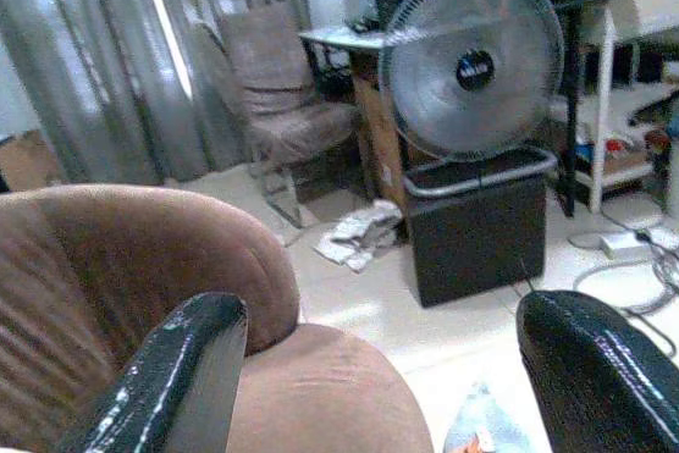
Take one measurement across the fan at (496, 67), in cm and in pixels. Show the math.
Actual size ≈ 43.7 cm
Edges: (380, 67), (562, 67)
Size in the image = 562 - 380 = 182 px
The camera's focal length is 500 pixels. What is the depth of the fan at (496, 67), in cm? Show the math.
Distance = focal length · actual size / size in the image = 500 · 43.7 / 182 = 120.1 cm
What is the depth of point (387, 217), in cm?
166.9
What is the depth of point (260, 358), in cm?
78.5
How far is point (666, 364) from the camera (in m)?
0.074
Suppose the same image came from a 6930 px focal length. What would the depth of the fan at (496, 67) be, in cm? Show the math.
Distance = focal length · actual size / size in the image = 6930 · 43.7 / 182 = 1664.0 cm
